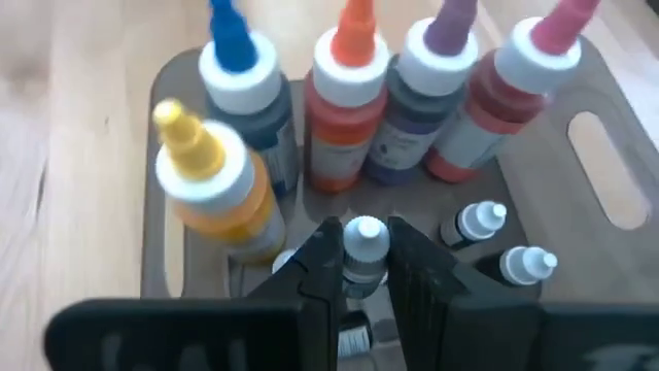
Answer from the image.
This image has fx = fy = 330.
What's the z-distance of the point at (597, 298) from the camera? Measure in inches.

Estimated at 7.7 in.

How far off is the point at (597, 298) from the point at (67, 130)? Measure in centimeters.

About 34.4 cm apart.

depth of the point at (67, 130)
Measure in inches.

Roughly 8.3 in.

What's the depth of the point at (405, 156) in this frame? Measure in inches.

It's 6.9 in away.

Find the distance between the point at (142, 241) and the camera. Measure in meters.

The point at (142, 241) sits about 0.189 m away.

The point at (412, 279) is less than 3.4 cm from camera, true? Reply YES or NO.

NO

